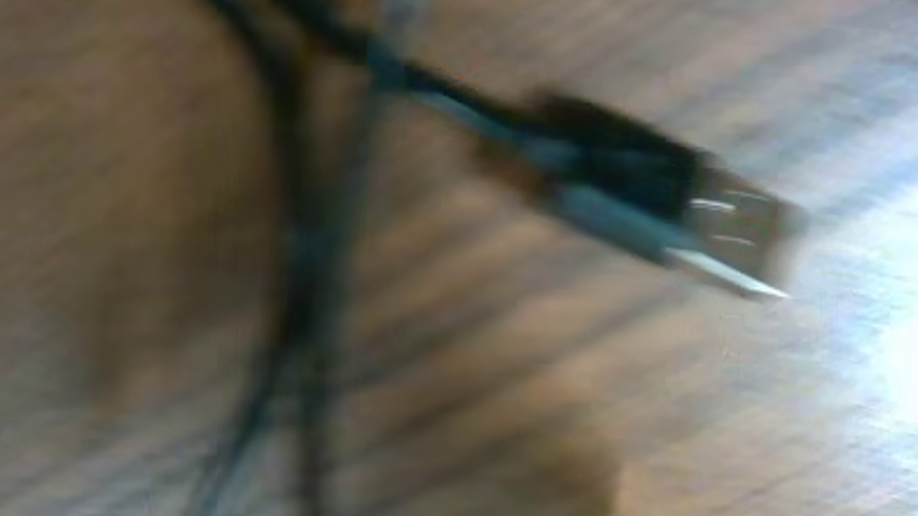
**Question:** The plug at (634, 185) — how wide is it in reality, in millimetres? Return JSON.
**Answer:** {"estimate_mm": 15}

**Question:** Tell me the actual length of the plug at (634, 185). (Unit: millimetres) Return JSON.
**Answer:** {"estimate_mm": 35}

